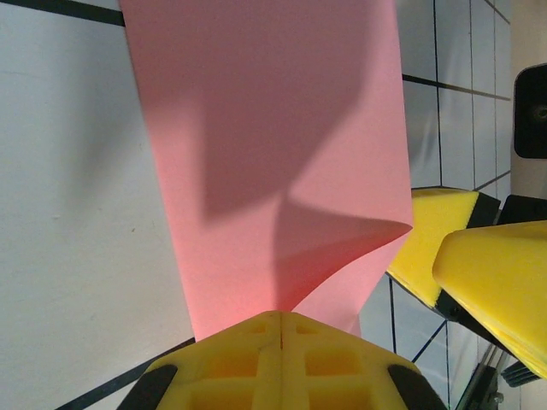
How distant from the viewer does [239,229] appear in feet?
0.396

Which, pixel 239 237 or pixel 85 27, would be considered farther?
pixel 239 237

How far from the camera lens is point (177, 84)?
4.11 inches

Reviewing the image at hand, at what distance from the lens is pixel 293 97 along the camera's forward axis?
127mm

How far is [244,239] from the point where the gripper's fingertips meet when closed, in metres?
0.038

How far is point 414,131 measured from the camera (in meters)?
0.236

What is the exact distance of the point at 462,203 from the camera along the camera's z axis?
0.152 metres

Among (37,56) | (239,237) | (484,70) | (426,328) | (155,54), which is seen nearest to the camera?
(37,56)

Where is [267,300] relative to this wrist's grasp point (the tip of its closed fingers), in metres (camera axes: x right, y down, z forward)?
(-0.003, 0.002, 0.036)

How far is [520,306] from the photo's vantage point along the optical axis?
8.5 centimetres

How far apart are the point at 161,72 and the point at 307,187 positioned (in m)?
0.065

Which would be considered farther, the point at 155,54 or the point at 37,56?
the point at 155,54

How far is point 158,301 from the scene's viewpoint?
10.3 centimetres

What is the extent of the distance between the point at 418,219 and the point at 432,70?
0.548 ft

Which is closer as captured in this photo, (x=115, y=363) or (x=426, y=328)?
(x=115, y=363)

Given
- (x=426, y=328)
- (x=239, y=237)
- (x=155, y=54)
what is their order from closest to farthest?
(x=155, y=54) → (x=239, y=237) → (x=426, y=328)

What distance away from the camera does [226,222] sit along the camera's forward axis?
0.385 feet

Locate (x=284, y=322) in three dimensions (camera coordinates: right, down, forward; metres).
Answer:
(0.003, 0.028, 0.083)

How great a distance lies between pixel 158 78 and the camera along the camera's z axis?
0.100 metres

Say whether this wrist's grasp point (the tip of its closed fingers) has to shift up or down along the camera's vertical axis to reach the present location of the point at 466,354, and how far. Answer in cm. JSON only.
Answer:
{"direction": "down", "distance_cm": 11.8}

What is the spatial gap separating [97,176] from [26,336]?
42mm

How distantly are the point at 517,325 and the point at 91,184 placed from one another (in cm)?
11.6

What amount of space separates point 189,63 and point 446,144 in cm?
24.9

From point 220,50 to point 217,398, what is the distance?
10.2 centimetres

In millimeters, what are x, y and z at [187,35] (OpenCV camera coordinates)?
(-27, -54, 106)

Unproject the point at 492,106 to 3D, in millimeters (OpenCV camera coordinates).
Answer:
(263, -120, 399)

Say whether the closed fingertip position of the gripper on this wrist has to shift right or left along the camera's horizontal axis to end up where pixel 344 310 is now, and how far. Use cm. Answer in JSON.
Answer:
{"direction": "right", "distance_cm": 3.0}
